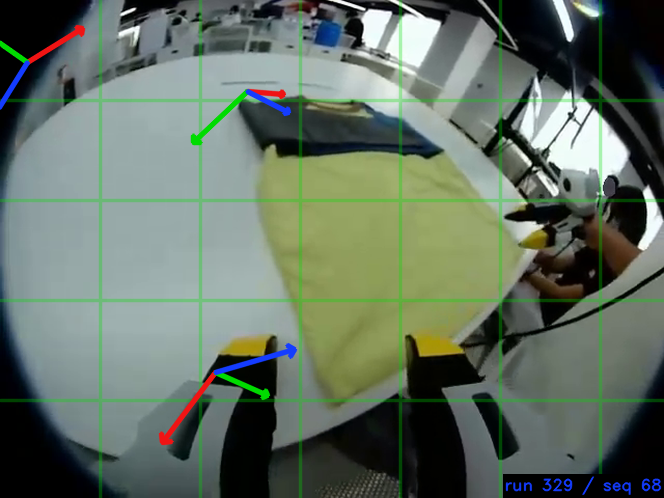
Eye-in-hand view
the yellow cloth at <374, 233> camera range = 198mm
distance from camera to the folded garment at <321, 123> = 287mm
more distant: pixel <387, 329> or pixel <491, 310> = pixel <491, 310>
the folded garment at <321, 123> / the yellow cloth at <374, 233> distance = 197mm
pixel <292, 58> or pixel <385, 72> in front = pixel <292, 58>
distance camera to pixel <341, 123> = 309mm
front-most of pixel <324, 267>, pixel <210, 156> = pixel <324, 267>
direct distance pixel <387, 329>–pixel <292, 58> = 992mm
